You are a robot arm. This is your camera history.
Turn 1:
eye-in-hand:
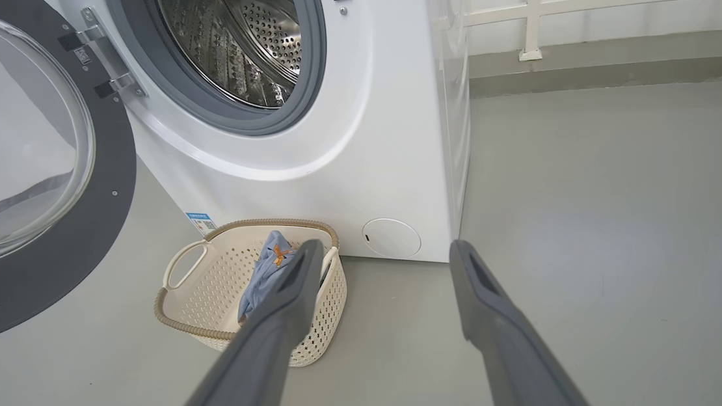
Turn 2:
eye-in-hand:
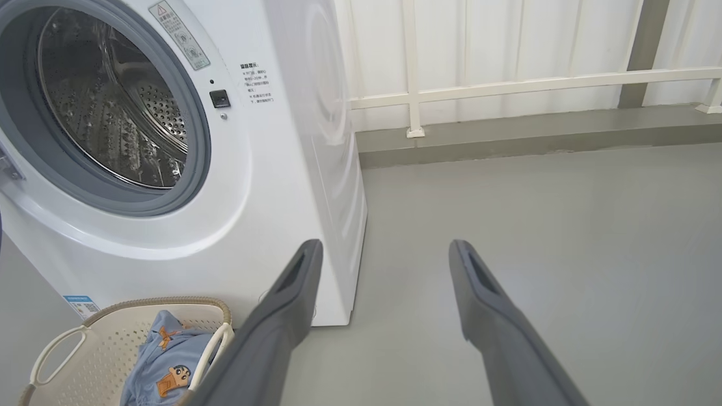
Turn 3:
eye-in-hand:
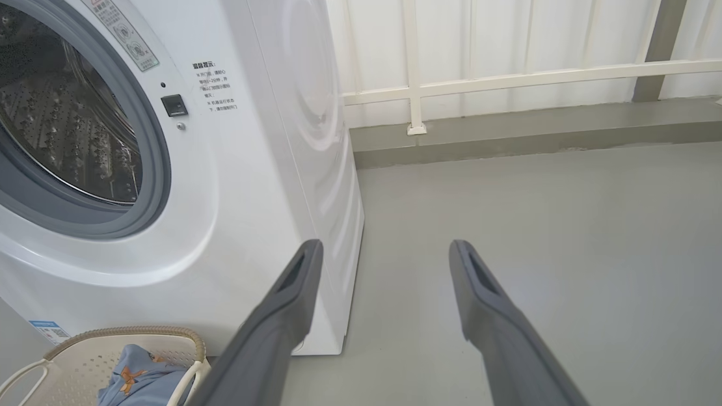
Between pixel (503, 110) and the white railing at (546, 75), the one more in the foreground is the white railing at (546, 75).
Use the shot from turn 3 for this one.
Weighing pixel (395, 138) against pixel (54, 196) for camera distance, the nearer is pixel (54, 196).
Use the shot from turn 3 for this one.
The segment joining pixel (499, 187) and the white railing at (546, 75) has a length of 39.6 centimetres.
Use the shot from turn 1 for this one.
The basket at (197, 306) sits 56.2 centimetres from the camera.
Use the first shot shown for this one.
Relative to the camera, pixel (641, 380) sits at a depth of 35.8 centimetres.
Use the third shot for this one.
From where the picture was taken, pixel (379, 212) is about 90.5 centimetres away.
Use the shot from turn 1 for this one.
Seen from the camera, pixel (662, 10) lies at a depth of 86.4 centimetres.
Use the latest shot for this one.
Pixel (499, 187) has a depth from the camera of 91.5 centimetres.
